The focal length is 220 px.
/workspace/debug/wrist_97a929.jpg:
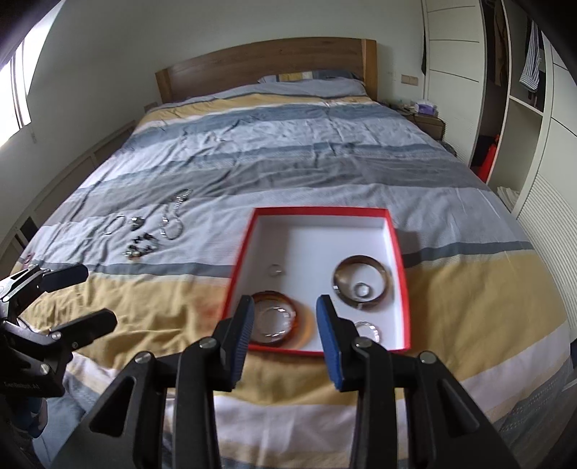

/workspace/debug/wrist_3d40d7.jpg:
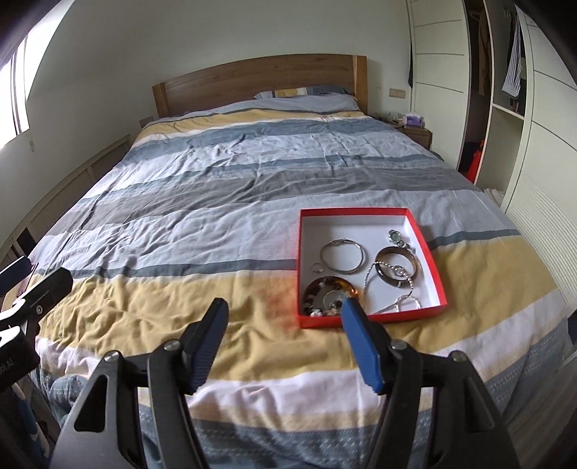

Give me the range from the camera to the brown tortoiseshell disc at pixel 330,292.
303 millimeters.
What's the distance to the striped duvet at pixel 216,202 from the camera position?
511 millimeters.
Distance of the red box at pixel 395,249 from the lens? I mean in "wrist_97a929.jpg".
263 millimeters.
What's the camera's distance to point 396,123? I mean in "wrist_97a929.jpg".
745 millimeters.
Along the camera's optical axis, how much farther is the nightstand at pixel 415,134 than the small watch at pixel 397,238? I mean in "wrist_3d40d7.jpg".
1052 millimeters.
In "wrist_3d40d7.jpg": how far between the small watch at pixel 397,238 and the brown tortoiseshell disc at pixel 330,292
164 millimeters.
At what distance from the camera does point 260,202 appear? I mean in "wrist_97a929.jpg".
414 millimeters.
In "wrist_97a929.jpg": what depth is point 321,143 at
609 millimeters.
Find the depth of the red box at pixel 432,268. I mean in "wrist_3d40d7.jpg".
276 millimeters.
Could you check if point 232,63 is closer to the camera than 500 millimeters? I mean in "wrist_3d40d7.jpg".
No.
